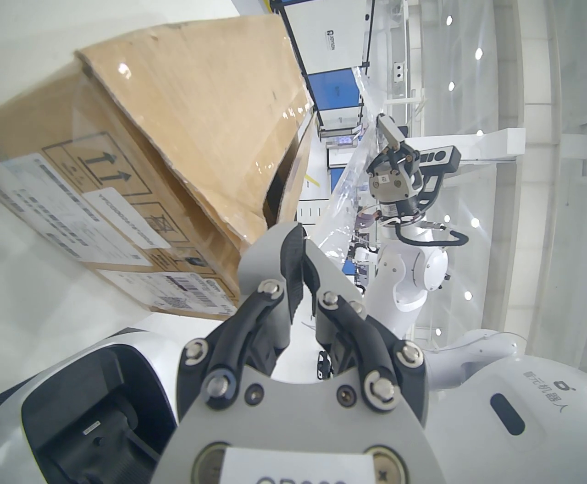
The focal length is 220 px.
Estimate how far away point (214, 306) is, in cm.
21.0
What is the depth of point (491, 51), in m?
3.982
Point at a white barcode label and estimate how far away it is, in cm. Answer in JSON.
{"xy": [184, 291], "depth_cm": 19.8}
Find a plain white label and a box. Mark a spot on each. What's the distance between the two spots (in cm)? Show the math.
Plain white label: pixel (108, 202), depth ≈ 12.1 cm
Box: pixel (163, 150), depth ≈ 9.5 cm
Difference across the image ≈ 5.3 cm
Depth difference = 12.1 - 9.5 = 2.6 cm
Total distance = √(difference across the image² + depth difference²) = √(5.3² + 2.6²) = 5.9 cm
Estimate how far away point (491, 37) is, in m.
3.920
